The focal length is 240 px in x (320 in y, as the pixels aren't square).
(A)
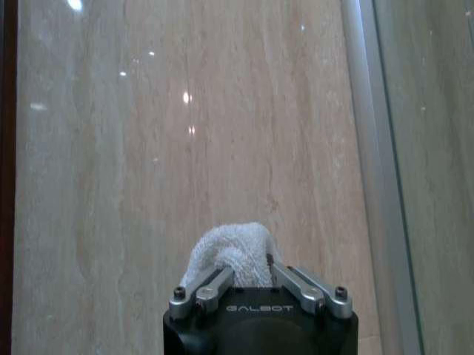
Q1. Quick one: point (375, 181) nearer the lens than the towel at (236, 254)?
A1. Nope.

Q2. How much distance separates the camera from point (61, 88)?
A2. 337 mm.

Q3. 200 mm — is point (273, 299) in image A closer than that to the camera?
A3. Yep.

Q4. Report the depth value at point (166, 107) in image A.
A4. 343 mm.

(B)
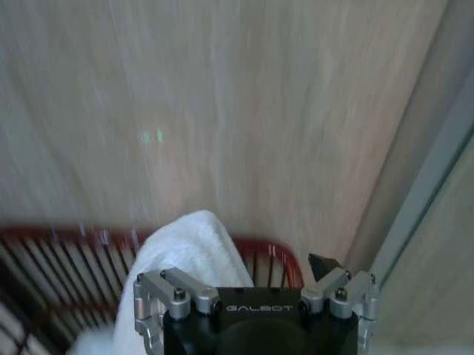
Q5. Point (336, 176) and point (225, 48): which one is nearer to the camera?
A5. Point (225, 48).

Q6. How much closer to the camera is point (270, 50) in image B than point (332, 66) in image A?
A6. 184 mm.

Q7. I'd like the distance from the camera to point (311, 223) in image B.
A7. 273 mm.

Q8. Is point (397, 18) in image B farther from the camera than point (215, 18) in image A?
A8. Nope.

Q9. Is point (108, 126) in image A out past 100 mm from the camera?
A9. Yep.

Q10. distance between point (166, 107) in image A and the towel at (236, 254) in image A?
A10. 234 mm.

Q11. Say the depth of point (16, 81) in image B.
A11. 199 mm.

